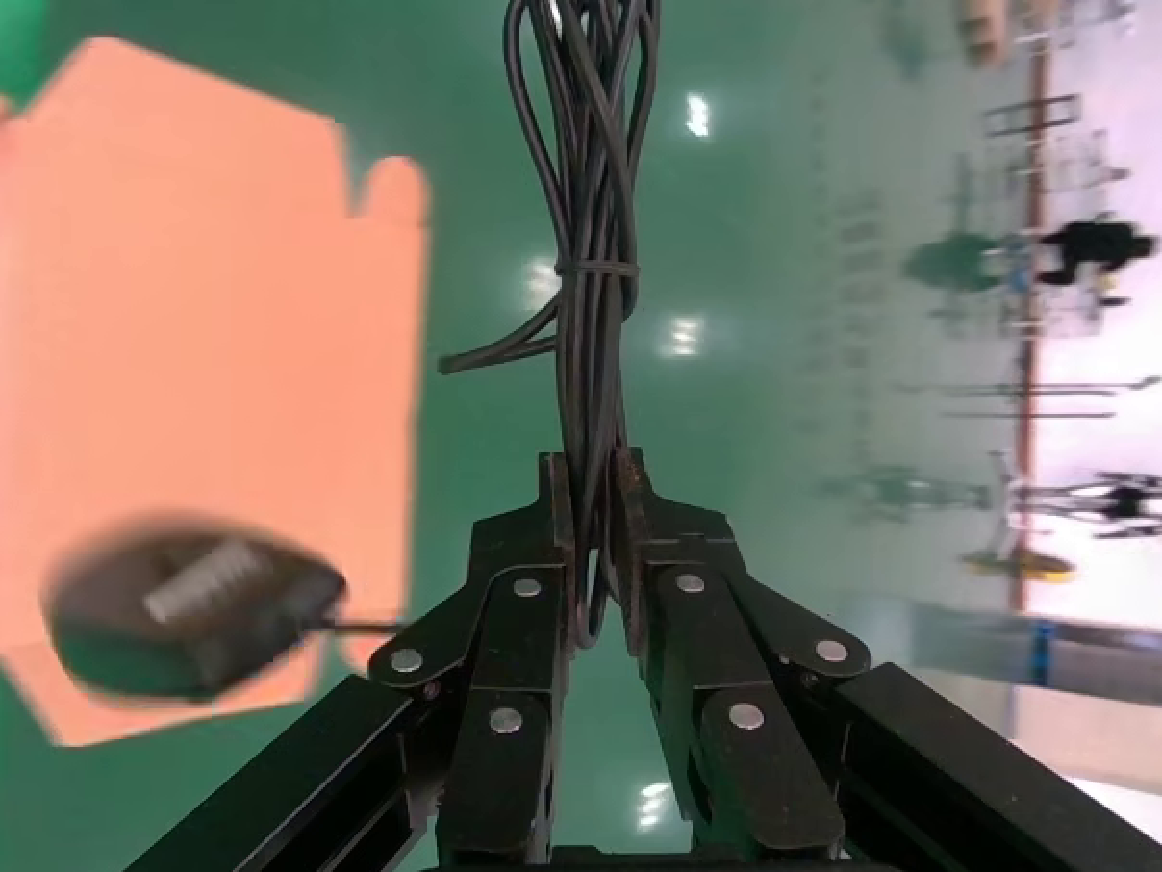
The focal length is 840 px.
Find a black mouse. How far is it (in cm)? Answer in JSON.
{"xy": [185, 597], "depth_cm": 43.0}
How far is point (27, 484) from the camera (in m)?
0.373
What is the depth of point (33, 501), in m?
0.375
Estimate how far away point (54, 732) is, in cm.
39.7
